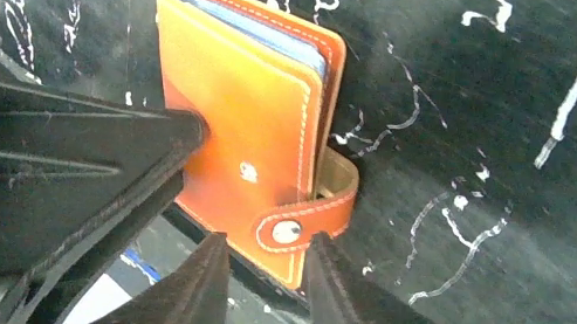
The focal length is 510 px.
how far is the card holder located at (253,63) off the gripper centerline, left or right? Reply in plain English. The side-to-side move that centers the gripper on the card holder is 0.4 centimeters to the left.
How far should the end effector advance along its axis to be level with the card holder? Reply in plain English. The approach-axis offset between the TCP and the card holder is 4.4 centimeters.
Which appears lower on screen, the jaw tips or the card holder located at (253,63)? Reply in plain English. In the camera image, the jaw tips appear lower than the card holder located at (253,63).
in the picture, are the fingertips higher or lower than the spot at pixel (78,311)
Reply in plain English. The fingertips are higher in the picture.
